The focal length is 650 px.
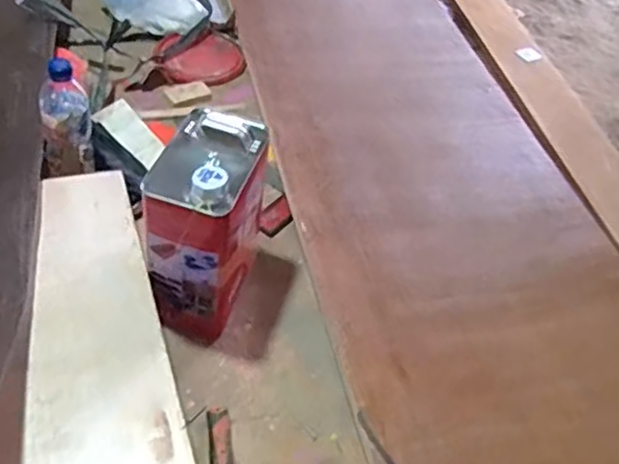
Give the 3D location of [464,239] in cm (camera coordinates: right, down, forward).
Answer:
(23.7, 1.2, 101.1)

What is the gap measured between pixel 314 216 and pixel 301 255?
0.078m

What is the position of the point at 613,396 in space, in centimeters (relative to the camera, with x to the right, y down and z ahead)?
(38.7, 20.9, 85.4)

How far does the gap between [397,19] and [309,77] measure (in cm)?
34.2

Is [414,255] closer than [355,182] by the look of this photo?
Yes

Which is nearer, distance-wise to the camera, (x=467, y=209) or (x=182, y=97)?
(x=467, y=209)

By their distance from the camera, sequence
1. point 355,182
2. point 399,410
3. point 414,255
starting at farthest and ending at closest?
point 355,182, point 414,255, point 399,410

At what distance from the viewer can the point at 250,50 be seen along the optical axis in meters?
1.335

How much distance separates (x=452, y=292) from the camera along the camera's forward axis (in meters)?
0.937

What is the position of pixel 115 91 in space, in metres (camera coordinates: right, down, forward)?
(-0.361, -0.262, 1.197)

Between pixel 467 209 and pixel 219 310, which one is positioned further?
pixel 467 209

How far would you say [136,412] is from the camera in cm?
67.9

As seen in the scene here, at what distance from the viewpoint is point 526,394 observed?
842 mm

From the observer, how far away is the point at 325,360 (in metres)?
0.850

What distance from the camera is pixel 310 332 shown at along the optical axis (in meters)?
0.875

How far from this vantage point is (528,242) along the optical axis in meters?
1.026

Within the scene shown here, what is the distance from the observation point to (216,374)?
830mm

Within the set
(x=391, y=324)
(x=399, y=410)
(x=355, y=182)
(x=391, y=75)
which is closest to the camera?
(x=399, y=410)

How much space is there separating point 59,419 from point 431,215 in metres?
0.627

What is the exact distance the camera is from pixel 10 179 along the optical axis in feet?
2.736

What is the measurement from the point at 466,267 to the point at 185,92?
2.002 ft

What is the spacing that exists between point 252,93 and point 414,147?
322 millimetres

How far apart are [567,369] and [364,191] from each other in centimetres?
39.5
